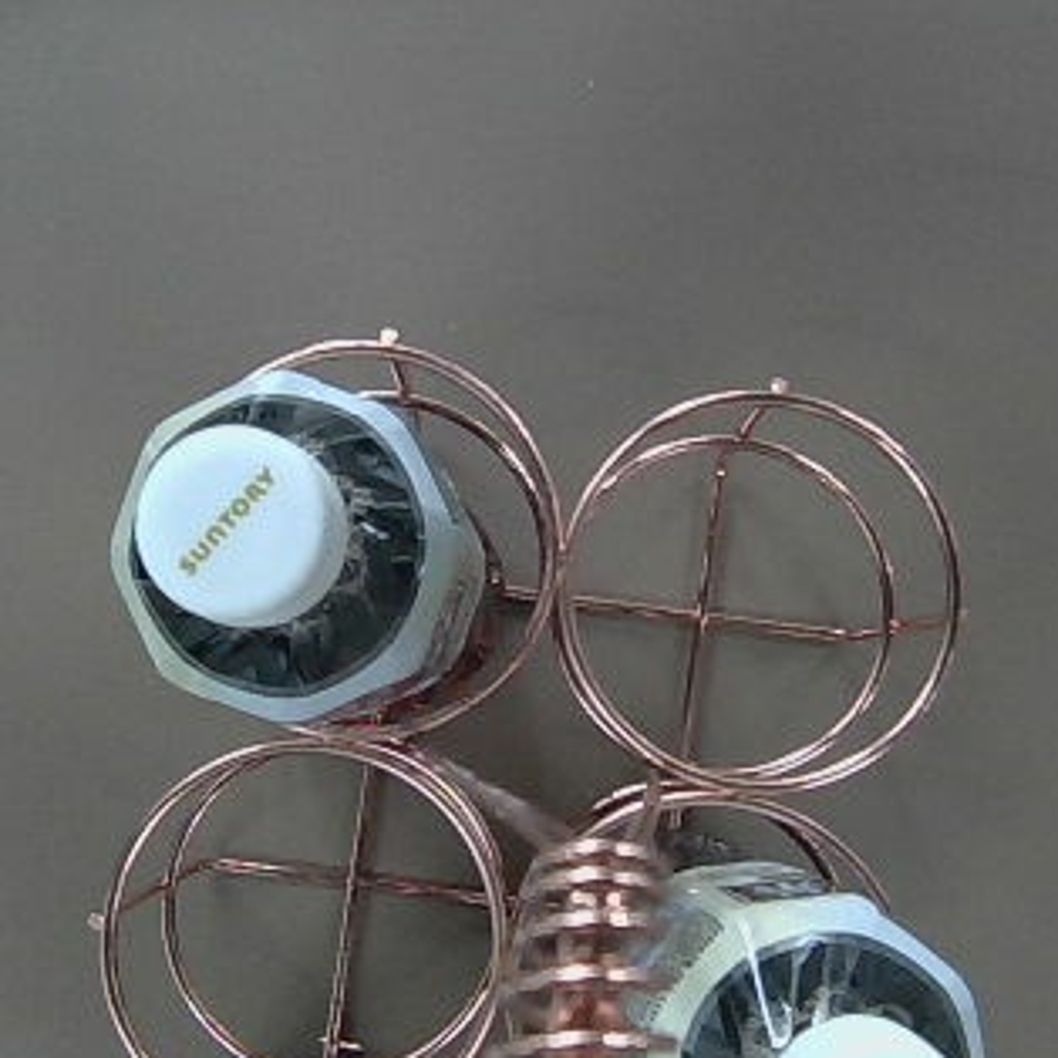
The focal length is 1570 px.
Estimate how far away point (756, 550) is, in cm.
45.1
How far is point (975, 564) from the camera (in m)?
0.45
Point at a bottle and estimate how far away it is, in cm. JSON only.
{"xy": [301, 564], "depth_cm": 24.4}
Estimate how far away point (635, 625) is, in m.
0.45
